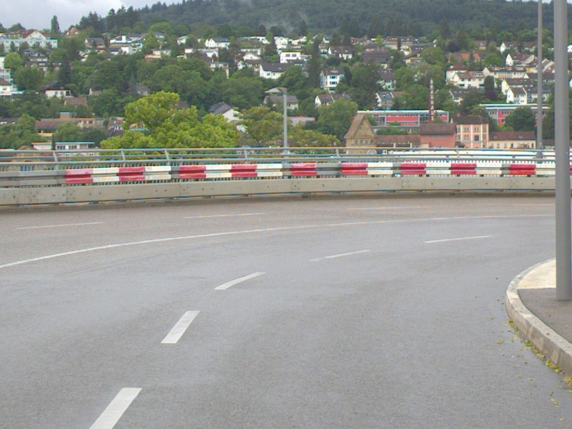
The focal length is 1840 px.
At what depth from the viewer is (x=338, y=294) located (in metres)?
20.9

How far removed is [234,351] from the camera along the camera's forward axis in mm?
14816

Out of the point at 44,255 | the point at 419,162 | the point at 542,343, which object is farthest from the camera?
the point at 419,162

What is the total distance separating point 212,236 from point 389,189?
1733 cm

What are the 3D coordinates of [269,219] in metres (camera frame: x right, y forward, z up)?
(-0.34, 37.63, -0.10)

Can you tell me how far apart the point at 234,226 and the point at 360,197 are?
12.6 m

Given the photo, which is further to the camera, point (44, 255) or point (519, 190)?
point (519, 190)

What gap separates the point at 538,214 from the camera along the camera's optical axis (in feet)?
141

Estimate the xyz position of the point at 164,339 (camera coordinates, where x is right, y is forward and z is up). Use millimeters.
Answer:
(-1015, 15428, -1044)

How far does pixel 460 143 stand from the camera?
50094 mm

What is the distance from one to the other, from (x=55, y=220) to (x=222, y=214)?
17.5 feet

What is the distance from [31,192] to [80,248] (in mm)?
11514

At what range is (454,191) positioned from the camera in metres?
49.7

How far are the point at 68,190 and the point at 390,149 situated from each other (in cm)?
1180

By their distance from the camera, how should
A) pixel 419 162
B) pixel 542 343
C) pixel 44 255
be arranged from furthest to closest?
pixel 419 162, pixel 44 255, pixel 542 343

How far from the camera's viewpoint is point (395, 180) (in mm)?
48427

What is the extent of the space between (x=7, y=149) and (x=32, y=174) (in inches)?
33.8

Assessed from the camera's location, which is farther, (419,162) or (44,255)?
(419,162)

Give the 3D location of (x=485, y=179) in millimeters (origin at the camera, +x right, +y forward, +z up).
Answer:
(5493, 50445, 968)

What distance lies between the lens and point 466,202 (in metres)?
46.2

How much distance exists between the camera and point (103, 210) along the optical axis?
39.6 m

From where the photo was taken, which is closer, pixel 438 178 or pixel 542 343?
pixel 542 343

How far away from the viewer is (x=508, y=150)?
5129 centimetres
